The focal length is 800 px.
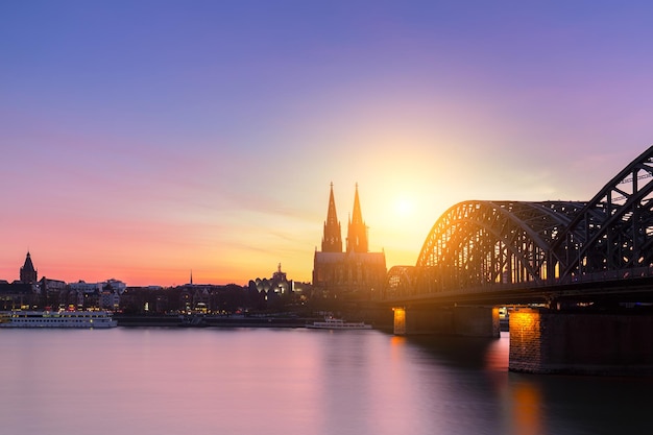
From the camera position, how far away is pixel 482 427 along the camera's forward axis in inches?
1699

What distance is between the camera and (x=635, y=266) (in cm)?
5131

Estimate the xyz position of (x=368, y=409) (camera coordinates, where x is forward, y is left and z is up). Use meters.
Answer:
(51.25, -2.72, -12.36)

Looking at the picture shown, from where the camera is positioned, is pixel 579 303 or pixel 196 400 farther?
pixel 579 303

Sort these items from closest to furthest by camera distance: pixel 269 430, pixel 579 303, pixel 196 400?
1. pixel 269 430
2. pixel 196 400
3. pixel 579 303

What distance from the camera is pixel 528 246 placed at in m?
74.4

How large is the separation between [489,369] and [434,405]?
78.9ft

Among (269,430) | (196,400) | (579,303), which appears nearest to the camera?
(269,430)

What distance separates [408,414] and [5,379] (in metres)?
39.9

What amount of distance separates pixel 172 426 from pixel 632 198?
32697 mm

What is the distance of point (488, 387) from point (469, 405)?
31.0 feet

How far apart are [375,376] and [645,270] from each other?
31803mm

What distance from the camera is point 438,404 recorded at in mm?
53156

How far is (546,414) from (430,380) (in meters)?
22.6

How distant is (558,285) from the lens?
59.8 metres

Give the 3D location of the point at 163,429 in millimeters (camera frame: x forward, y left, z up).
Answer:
(43438, 8913, -11562)

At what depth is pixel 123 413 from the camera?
49.2 meters

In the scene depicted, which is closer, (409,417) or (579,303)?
(409,417)

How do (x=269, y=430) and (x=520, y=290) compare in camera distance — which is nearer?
(x=269, y=430)

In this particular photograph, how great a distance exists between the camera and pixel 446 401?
54.3m

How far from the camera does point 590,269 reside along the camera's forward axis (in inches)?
2327

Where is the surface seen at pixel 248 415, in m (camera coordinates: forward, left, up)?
(48.75, 4.76, -12.14)

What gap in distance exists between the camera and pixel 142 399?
55969 mm
